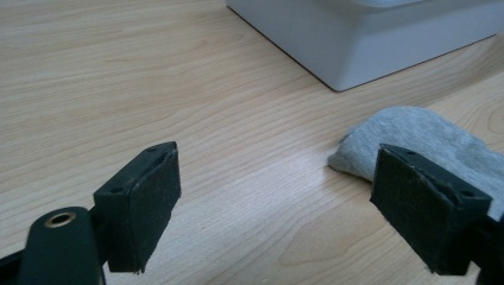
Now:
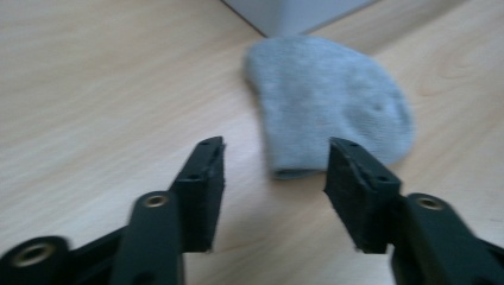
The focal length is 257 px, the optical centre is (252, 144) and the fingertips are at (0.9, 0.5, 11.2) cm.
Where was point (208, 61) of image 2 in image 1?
[278, 100]
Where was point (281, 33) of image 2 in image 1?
[340, 83]
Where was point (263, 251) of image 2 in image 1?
[339, 267]
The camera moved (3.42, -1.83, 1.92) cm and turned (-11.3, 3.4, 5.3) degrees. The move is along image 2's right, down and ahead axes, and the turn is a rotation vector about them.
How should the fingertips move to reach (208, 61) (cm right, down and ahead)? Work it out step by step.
Match in image 1: (278, 100)
Lens distortion: small
Corrected for the turn = (278, 100) rotated by (11.3, -3.4, -5.3) degrees = (257, 44)
Parallax in x = 257 − 208 = 49 px
Pixels from centre = 257 − 252 = 5 px
Depth = (focal length × move right − pixels from centre × move ahead) / parallax = (257 × 3.42 − 5 × 1.92) / 49 = (878.94 − 9.6) / 49 = 869.34 / 49 = 17.7 cm
Right of the camera = (x − centre x) × depth / focal length = (208 − 252) × 17.7 / 257 = -3.0 cm
Down from the camera = (y − centre y) × depth / focal length = (61 − 144) × 17.7 / 257 = -5.7 cm
Offset = (right, down, depth) − fingertips = (-3.0, -5.7, 17.7) − (0.9, 0.5, 11.2) = (-3.9, -6.2, 6.5) cm
Between the fingers? no
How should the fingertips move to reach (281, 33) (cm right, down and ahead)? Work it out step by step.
Match in image 1: (340, 83)
Lens distortion: small
Corrected for the turn = (340, 83) rotated by (11.3, -3.4, -5.3) degrees = (320, 20)
Parallax in x = 320 − 281 = 39 px
Pixels from centre = 320 − 252 = 68 px
Depth = (focal length × move right − pixels from centre × move ahead) / parallax = (257 × 3.42 − 68 × 1.92) / 39 = (878.94 − 130.56) / 39 = 748.38 / 39 = 19.2 cm
Right of the camera = (x − centre x) × depth / focal length = (281 − 252) × 19.2 / 257 = 2.2 cm
Down from the camera = (y − centre y) × depth / focal length = (33 − 144) × 19.2 / 257 = -8.3 cm
Offset = (right, down, depth) − fingertips = (2.2, -8.3, 19.2) − (0.9, 0.5, 11.2) = (1.3, -8.8, 8.0) cm
Between the fingers? no
